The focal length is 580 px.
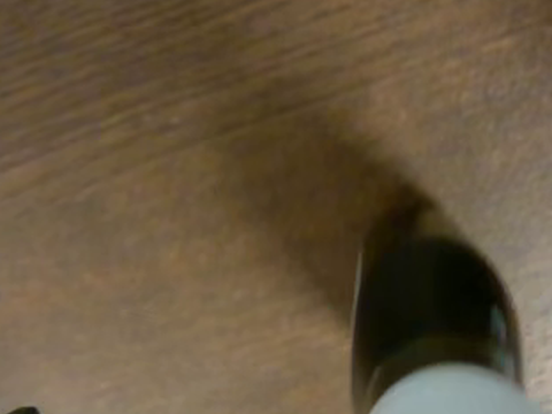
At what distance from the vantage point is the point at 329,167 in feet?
0.562

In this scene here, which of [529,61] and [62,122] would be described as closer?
[529,61]

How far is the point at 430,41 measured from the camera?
161 millimetres

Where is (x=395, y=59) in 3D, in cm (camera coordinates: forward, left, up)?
(16.4, -3.4, 4.2)

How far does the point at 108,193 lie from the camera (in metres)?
0.184

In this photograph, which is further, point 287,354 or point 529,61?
point 287,354

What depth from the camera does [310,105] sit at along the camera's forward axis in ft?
0.556

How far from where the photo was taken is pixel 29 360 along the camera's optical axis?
0.649 ft

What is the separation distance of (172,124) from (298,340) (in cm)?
7.7

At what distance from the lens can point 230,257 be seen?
18.1 centimetres

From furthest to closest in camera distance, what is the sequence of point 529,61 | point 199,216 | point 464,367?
point 199,216, point 529,61, point 464,367

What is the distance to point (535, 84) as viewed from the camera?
0.519ft

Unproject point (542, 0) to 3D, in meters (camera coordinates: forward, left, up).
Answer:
(0.155, -0.074, 0.057)

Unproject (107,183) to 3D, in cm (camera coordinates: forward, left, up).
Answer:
(18.3, 5.2, 0.7)

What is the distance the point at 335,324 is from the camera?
0.586 ft

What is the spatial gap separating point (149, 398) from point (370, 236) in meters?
0.092

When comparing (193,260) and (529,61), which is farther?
(193,260)

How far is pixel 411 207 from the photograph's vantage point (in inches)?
6.66

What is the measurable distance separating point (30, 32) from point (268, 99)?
0.074 meters

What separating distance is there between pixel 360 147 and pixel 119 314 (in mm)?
94

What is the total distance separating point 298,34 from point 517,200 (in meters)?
0.080

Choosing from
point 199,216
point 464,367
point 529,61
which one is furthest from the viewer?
point 199,216

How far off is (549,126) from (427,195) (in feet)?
0.130
